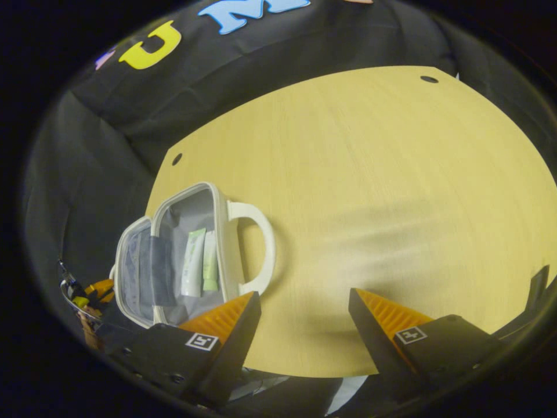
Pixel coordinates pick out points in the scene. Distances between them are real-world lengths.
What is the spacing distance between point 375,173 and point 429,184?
8.5cm

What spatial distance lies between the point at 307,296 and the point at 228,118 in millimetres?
613

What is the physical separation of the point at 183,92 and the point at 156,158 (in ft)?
1.524

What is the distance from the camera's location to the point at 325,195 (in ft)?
0.876

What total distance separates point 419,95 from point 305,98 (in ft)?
0.961

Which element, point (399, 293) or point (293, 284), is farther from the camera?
point (293, 284)

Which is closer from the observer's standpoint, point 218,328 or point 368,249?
point 218,328

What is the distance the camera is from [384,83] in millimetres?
311

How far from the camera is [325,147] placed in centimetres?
30.5

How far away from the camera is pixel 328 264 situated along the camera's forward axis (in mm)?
224

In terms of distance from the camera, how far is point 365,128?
11.17 inches

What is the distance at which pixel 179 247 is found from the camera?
347 mm

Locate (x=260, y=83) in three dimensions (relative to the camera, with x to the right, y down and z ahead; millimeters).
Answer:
(-94, -592, 608)

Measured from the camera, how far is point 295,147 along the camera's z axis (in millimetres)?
338

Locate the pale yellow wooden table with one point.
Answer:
[381,191]

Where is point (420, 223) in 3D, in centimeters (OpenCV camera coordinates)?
(18.0, 2.0, 18.7)

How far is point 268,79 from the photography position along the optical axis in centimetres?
58.6

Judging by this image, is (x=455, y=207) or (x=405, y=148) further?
(x=405, y=148)
